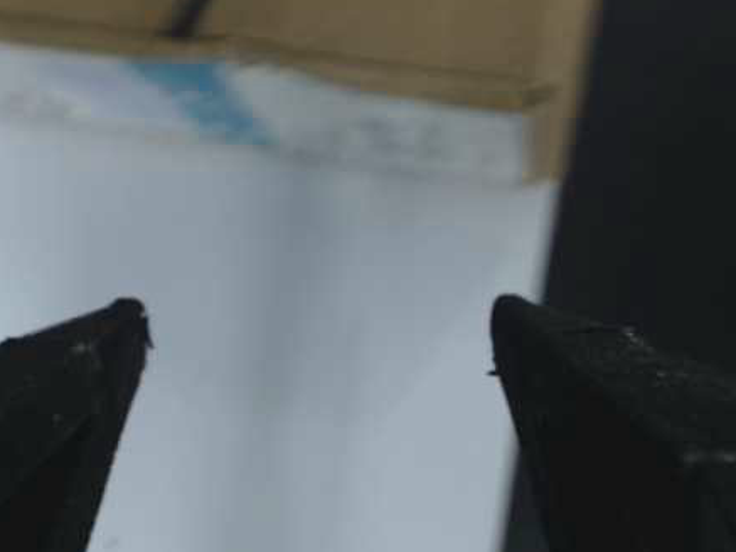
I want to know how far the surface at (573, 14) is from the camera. 19.1cm
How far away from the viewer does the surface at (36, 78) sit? 23.7cm
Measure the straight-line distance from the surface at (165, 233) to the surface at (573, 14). 12.7cm
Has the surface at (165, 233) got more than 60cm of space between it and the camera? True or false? false
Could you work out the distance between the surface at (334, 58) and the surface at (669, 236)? 13.5cm
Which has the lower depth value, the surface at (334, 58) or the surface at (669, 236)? the surface at (334, 58)
